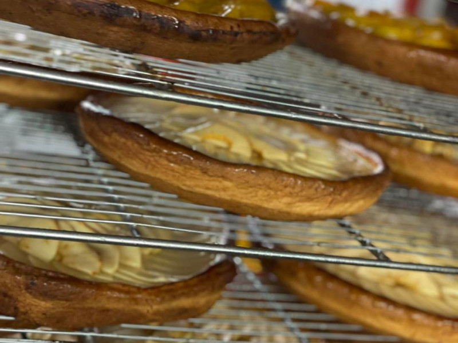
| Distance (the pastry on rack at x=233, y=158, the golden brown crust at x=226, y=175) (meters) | 0.023 |
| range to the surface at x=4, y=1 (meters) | 0.246 |
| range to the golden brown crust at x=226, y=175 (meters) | 0.293 |
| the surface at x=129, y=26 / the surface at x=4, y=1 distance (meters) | 0.038 |
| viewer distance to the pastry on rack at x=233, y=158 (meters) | 0.315 |
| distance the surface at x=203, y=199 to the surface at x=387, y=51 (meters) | 0.126 |
